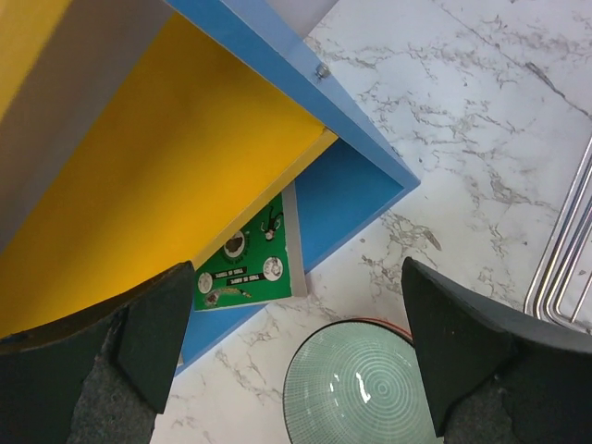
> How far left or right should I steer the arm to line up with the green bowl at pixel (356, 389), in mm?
right: 44 mm
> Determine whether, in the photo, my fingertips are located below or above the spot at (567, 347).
above
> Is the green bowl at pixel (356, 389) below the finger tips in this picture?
yes
